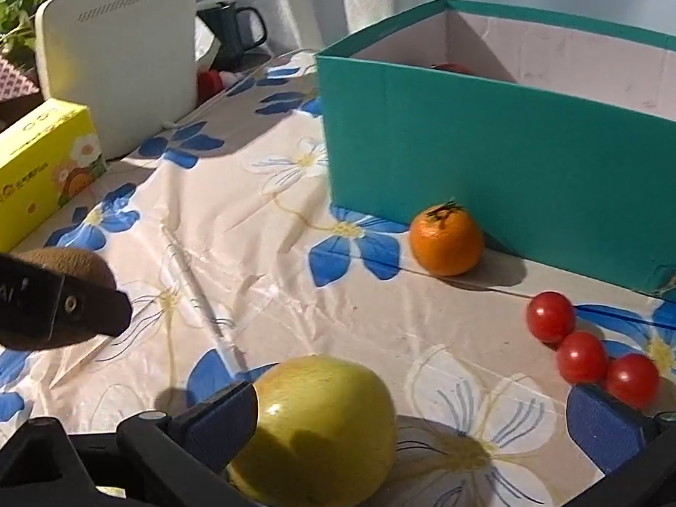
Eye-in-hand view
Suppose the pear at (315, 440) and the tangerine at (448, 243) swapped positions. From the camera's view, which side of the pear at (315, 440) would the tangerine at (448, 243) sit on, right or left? Left
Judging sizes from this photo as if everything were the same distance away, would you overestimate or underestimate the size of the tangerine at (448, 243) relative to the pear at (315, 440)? Underestimate
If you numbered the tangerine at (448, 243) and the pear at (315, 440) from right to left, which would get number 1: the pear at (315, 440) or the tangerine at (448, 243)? The tangerine
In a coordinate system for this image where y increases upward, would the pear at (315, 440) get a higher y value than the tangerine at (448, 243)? No
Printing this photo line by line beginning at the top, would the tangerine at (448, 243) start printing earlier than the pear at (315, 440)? Yes
